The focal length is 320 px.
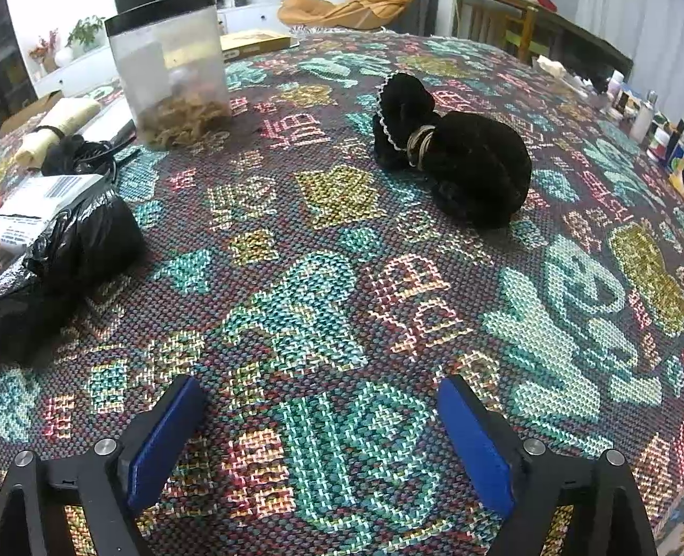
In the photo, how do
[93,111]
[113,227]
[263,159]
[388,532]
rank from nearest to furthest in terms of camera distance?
[388,532], [113,227], [263,159], [93,111]

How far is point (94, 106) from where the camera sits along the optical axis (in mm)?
263

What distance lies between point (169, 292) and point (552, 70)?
1023 millimetres

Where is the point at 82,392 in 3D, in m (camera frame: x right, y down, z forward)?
(-0.116, 0.051, 0.104)

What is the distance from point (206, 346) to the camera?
0.404ft

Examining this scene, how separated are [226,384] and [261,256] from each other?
2.51 inches

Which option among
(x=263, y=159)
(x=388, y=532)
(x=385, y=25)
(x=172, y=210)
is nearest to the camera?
(x=388, y=532)

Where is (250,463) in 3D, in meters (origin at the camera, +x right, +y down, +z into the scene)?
(-0.031, 0.065, 0.097)

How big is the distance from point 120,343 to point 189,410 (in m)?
0.058

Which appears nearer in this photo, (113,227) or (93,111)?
(113,227)

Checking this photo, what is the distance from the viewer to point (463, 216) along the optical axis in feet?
0.541

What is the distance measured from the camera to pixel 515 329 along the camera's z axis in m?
0.132

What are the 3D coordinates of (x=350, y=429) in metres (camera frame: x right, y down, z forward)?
(0.004, 0.054, 0.107)

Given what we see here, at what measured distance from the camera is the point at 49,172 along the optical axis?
0.565 ft

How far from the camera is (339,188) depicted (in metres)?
0.184

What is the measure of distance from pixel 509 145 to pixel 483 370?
0.380 ft

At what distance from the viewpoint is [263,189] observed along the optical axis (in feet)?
0.598

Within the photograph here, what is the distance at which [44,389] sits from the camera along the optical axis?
10.1cm

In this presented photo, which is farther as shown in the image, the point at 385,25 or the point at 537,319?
the point at 385,25

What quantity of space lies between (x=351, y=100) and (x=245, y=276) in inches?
8.17

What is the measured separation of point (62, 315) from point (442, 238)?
203 mm

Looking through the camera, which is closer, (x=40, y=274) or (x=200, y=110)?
(x=40, y=274)

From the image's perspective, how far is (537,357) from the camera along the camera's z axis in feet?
0.404
